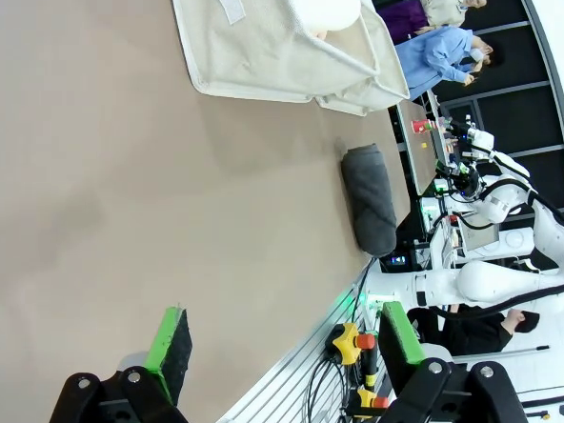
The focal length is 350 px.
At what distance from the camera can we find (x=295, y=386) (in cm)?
64.7

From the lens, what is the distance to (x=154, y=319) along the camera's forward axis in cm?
26.1

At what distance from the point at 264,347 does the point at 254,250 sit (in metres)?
0.11

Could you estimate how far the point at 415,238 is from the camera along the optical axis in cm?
200.4

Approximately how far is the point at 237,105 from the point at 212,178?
0.11m

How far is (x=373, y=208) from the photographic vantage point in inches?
24.08

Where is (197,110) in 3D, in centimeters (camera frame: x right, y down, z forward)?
(-8.8, -10.7, 34.6)

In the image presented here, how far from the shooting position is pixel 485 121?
352.6 cm

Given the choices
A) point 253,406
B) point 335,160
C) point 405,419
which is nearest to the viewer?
point 405,419

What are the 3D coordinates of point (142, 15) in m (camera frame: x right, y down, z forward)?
(-0.141, -0.199, 0.292)

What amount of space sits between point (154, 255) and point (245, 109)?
226 mm

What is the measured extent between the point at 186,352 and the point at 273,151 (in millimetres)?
357

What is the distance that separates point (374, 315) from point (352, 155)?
581 millimetres

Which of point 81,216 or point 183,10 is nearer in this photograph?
point 81,216

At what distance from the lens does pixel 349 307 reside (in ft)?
2.96

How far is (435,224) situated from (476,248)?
104.4cm

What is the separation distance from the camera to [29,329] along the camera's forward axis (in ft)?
0.56

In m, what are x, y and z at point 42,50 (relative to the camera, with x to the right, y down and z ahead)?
(-0.186, -0.127, 0.202)

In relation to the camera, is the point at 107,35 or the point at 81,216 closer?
the point at 81,216

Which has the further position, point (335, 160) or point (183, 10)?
point (335, 160)

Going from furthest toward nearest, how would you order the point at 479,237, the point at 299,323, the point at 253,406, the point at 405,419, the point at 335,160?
the point at 479,237 > the point at 335,160 > the point at 253,406 > the point at 299,323 > the point at 405,419

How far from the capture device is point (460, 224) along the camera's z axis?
261.7 centimetres

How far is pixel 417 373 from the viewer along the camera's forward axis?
0.09 metres
